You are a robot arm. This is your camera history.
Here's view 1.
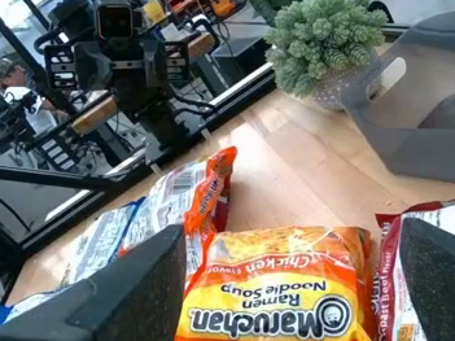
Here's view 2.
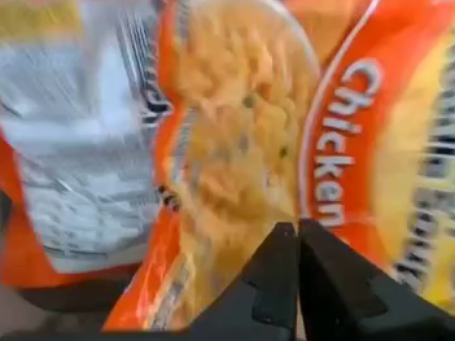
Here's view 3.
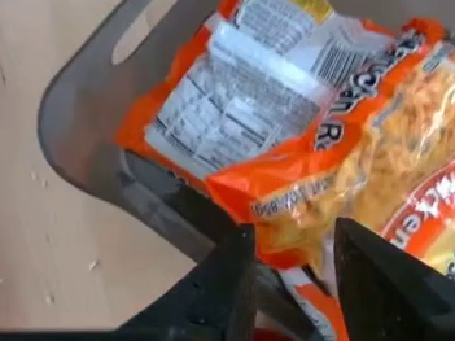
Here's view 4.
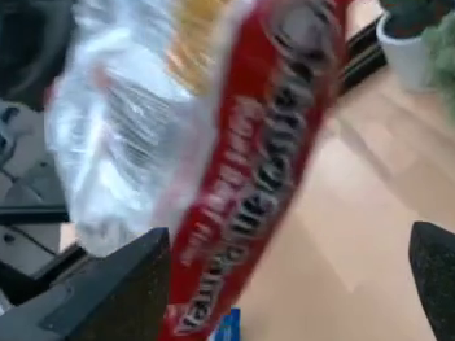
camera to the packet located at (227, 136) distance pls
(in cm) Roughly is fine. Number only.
14
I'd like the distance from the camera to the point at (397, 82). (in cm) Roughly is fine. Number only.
52
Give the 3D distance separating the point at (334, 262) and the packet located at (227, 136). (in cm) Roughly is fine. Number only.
31
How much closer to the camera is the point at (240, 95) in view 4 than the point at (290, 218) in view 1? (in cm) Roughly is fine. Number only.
27
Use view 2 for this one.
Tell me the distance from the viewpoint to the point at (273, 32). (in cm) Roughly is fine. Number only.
12
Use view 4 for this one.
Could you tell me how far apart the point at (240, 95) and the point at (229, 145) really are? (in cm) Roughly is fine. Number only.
2
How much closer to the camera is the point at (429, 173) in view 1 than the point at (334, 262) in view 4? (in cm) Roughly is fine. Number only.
8
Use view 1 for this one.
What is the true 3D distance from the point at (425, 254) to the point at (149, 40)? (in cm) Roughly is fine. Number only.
54
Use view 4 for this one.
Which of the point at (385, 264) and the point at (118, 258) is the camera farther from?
point at (385, 264)
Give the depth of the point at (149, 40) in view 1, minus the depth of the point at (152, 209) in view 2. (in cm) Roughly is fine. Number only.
43
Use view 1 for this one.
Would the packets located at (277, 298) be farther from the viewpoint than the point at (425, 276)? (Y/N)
Y
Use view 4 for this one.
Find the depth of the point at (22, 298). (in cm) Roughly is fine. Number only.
60
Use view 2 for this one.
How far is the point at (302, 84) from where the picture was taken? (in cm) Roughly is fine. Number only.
13
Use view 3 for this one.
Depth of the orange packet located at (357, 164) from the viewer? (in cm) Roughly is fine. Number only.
13
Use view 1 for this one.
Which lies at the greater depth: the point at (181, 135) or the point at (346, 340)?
point at (181, 135)
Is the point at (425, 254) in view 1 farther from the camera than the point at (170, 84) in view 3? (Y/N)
N
